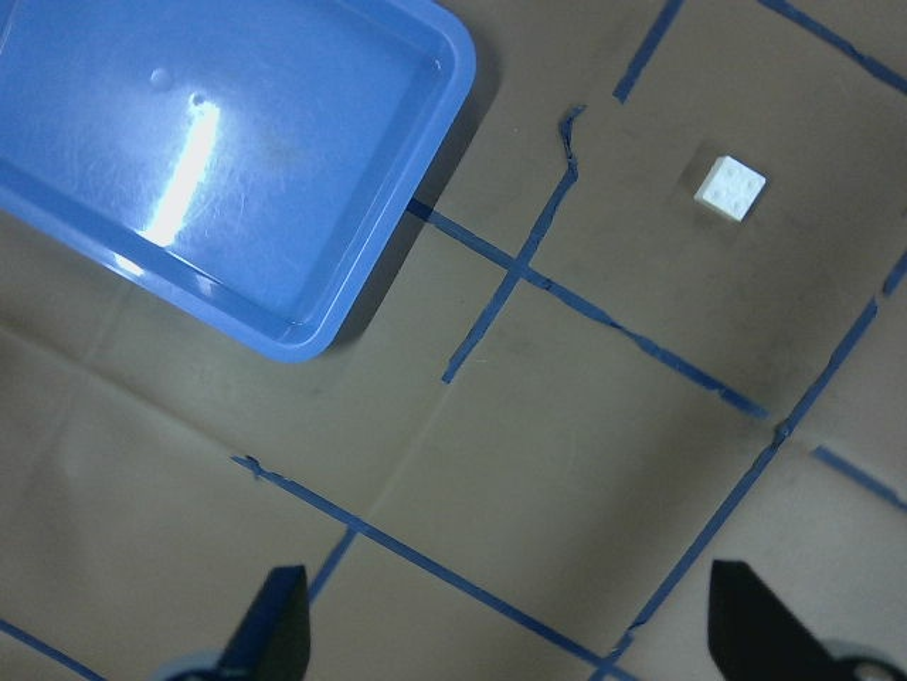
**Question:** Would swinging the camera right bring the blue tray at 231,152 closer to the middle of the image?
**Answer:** No.

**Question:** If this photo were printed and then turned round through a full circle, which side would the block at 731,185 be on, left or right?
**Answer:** Right.

